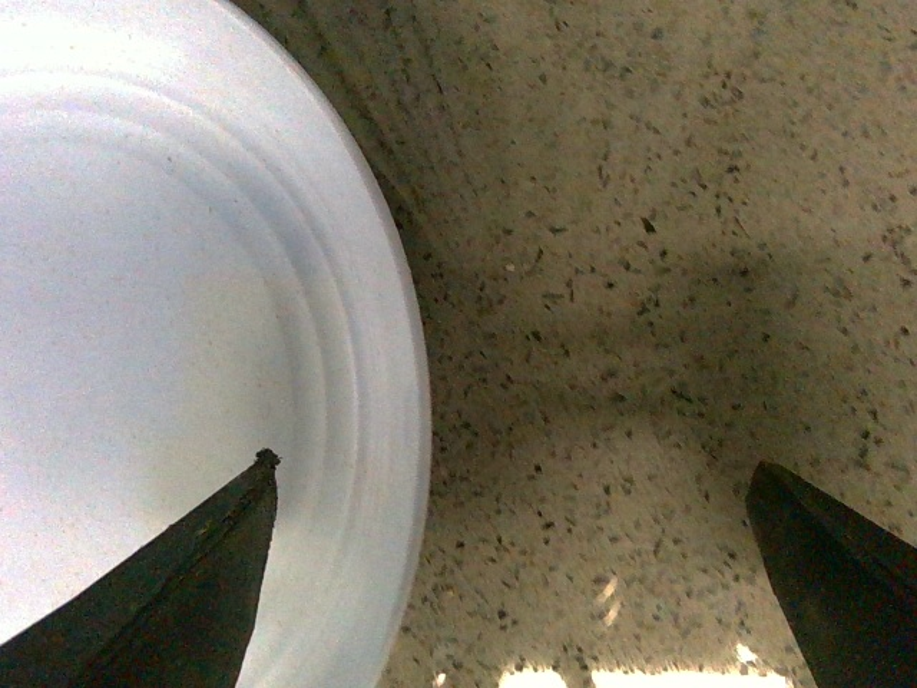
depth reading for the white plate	135 millimeters
